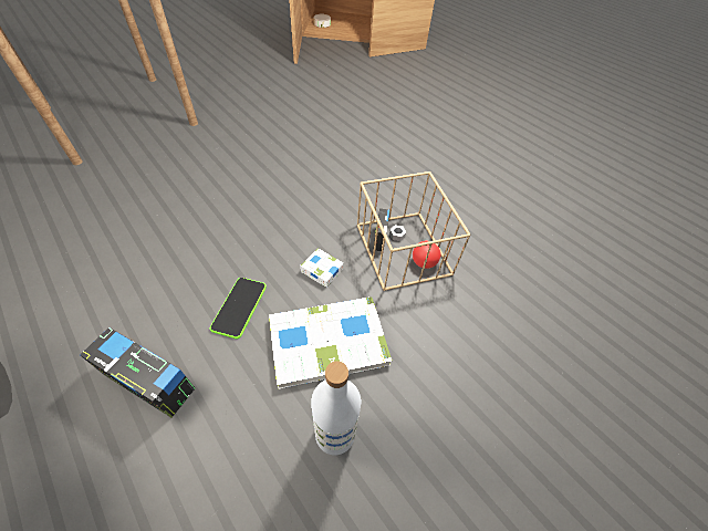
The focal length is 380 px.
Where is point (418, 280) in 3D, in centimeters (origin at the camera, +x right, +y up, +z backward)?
(16.2, -3.7, -94.0)

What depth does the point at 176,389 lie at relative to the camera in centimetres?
69.7

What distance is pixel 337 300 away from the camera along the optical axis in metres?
0.904

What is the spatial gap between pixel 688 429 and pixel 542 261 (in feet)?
1.497

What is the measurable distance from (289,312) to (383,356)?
232 mm

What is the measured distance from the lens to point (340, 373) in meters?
0.481

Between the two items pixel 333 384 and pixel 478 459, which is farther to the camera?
pixel 478 459

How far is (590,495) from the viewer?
2.215 ft

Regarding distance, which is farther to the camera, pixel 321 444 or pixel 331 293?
pixel 331 293

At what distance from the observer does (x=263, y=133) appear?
1.312 meters

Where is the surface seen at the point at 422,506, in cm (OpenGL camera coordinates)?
(11.8, -41.8, -65.3)

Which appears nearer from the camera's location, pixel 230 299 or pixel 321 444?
pixel 321 444

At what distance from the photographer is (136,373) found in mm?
673

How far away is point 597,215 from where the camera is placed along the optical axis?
113.3cm

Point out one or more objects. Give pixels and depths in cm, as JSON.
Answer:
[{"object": "box", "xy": [139, 371], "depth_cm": 67.6}, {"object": "bottle", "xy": [335, 409], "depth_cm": 53.1}, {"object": "book", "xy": [326, 341], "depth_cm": 81.0}]

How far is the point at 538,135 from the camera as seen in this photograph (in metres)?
1.384

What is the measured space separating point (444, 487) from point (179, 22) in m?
2.231

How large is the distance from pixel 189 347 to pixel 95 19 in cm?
193.7
